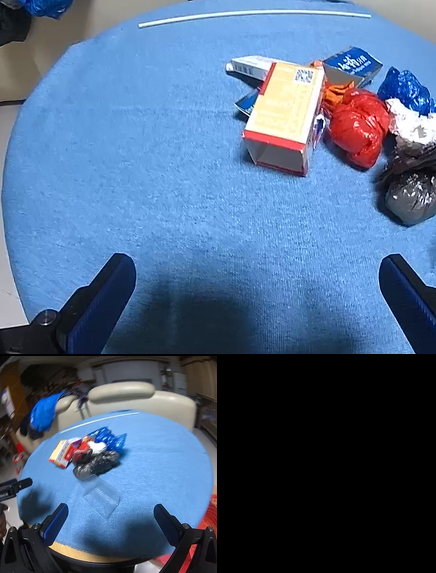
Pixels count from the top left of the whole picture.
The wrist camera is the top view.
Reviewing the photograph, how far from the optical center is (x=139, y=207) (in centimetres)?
22.0

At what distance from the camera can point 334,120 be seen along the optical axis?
237 mm

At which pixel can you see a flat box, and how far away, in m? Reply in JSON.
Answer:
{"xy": [251, 67], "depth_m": 0.306}

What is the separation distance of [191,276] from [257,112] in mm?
130

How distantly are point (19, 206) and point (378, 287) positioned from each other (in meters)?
0.305

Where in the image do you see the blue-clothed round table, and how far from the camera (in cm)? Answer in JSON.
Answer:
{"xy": [172, 152], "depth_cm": 25.9}

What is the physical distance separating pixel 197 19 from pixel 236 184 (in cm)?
40.9

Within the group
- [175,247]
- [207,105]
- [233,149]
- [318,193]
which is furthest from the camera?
[207,105]

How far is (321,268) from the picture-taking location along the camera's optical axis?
0.603 feet

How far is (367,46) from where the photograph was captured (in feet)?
1.451

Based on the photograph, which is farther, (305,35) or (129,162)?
(305,35)

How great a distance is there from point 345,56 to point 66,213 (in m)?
0.356

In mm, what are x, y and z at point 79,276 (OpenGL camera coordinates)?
(-101, -71, -182)

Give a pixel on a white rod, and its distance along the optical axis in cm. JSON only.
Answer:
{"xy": [255, 12], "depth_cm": 52.3}

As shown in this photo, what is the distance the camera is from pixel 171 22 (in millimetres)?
487

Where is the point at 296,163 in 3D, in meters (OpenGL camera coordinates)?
(0.061, 0.011, -0.219)

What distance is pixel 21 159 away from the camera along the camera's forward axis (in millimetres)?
257

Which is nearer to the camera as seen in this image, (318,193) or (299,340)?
(299,340)

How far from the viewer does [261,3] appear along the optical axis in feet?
1.877

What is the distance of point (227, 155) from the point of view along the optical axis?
256mm
